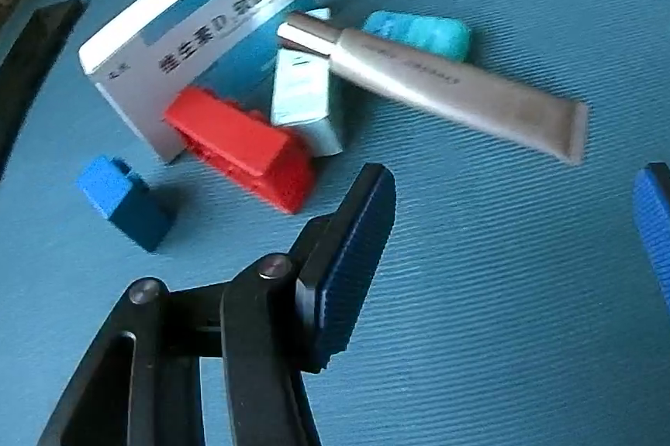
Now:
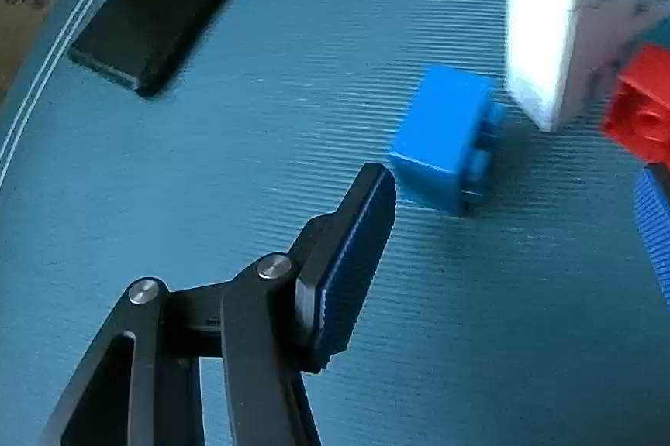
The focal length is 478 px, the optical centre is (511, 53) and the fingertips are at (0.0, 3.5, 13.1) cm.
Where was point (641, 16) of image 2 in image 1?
[177, 69]
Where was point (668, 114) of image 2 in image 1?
[202, 137]
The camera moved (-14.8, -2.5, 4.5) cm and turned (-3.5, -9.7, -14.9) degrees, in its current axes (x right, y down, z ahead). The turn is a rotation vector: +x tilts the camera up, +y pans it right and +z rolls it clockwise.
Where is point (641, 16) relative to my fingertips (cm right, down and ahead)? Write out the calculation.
Match in image 1: (177, 69)
Lens distortion: too large to triangulate
Estimated depth ≈ 14.6 cm
Right of the camera = (x − centre x) × depth ÷ focal length = (641 − 511) × 14.6 ÷ 478 = 4.0 cm
Down from the camera = (y − centre y) × depth ÷ focal length = (16 − 53) × 14.6 ÷ 478 = -1.1 cm
From the fingertips = (right, down, depth) − fingertips = (4.0, -1.1, 14.6) − (0.0, 3.5, 13.1) = (4.0, -4.6, 1.5) cm
Would the fingertips close on that exact spot? no
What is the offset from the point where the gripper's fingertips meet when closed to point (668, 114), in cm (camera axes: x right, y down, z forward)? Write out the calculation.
Match in image 1: (202, 137)
Lens distortion: too large to triangulate
Estimated depth ≈ 13.9 cm
Right of the camera ≈ 4.8 cm
Down from the camera ≈ 1.9 cm
From the fingertips = (right, down, depth) − fingertips = (4.8, 1.9, 13.9) − (0.0, 3.5, 13.1) = (4.8, -1.6, 0.8) cm
Would the fingertips close on that exact spot? maybe
